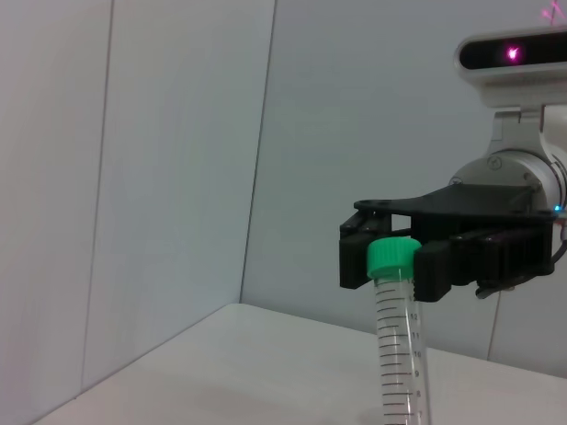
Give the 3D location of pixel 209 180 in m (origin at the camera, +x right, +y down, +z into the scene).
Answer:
(-0.096, -0.042, 0.732)

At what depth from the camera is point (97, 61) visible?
48.7cm

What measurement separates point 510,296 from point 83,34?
650 mm

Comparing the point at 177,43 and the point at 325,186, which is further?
the point at 325,186

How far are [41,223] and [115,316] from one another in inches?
6.46

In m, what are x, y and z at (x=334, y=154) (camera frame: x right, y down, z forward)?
(0.077, -0.087, 0.835)

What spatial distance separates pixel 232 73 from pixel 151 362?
377mm

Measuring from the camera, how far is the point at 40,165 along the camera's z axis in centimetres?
44.8

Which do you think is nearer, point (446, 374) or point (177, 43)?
point (177, 43)

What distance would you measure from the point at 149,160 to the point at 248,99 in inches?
9.93

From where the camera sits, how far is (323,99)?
82.9 centimetres

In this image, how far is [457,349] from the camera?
32.74 inches

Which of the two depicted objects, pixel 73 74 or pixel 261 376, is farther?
pixel 261 376

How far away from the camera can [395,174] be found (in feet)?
2.666

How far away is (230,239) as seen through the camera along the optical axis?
83.1 cm

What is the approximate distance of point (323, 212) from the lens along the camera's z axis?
0.852m

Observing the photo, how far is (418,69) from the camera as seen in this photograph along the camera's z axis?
0.786 m

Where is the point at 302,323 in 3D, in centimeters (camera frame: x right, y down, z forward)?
(2.9, 16.9, 85.5)

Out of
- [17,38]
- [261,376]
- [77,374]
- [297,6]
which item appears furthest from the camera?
[297,6]

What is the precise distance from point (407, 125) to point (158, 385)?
1.576 ft

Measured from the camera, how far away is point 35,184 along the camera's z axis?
44.6 centimetres

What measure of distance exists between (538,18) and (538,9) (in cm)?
1.2

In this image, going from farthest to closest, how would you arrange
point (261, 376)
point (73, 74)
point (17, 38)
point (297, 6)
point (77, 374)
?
point (297, 6), point (261, 376), point (77, 374), point (73, 74), point (17, 38)
